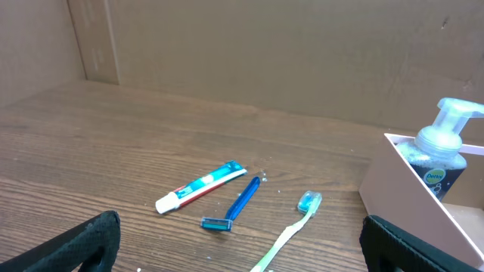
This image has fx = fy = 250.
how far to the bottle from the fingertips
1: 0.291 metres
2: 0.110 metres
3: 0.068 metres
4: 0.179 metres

1: 0.291 metres

